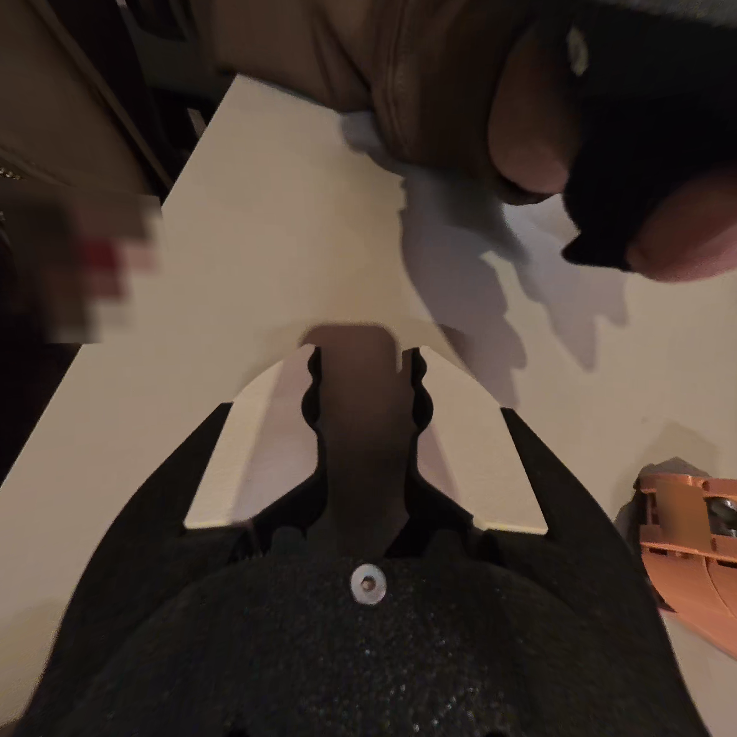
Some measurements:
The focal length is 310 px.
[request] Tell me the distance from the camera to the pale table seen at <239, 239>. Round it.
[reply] Around 0.17 m
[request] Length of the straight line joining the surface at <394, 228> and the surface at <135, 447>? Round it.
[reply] Around 0.17 m
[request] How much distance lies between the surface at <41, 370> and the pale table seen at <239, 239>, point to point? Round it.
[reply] Around 0.12 m
